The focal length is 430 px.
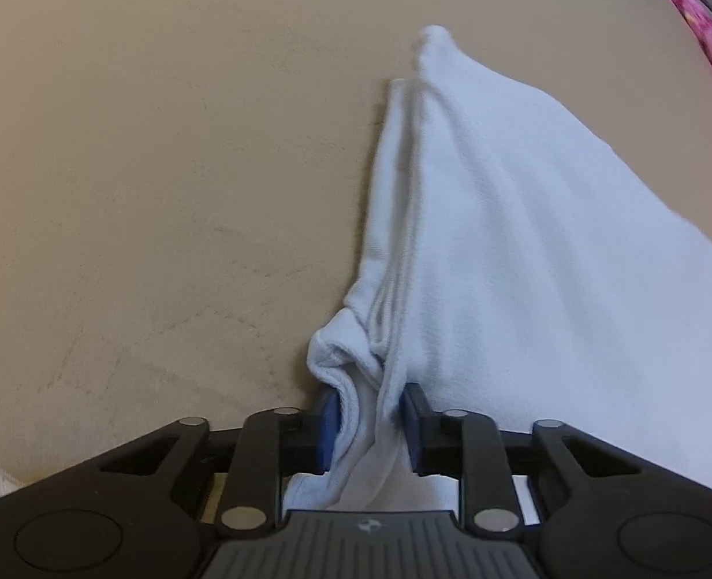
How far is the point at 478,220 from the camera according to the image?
0.633 ft

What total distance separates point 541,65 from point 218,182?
11.22 inches

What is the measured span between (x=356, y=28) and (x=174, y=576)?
11.08 inches

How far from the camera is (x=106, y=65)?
17.7cm

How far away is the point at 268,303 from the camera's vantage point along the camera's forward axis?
6.70 inches

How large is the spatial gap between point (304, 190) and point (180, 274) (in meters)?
0.06

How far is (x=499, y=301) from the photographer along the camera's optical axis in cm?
18.6

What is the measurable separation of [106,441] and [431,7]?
0.34m

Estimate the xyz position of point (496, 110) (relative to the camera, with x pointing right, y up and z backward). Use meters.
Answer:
(0.079, 0.102, -0.223)

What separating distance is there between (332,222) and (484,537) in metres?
0.15

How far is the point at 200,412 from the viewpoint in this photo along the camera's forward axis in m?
0.15

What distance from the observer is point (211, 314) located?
0.16 meters

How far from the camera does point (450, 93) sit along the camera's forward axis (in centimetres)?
20.9

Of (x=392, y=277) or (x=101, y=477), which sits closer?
(x=101, y=477)

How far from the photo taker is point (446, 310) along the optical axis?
0.17 metres

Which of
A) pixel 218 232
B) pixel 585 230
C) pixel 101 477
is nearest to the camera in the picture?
pixel 101 477

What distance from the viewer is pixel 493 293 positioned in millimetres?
186

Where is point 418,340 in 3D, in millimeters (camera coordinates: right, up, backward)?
(24, -19, -165)

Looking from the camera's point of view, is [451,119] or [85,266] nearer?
[85,266]

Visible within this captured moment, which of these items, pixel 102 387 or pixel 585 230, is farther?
pixel 585 230

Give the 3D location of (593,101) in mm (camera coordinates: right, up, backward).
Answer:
(206, 165, -314)

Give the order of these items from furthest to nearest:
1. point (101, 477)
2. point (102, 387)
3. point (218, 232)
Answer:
point (218, 232) > point (102, 387) > point (101, 477)

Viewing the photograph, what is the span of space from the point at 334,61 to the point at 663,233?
0.26 meters
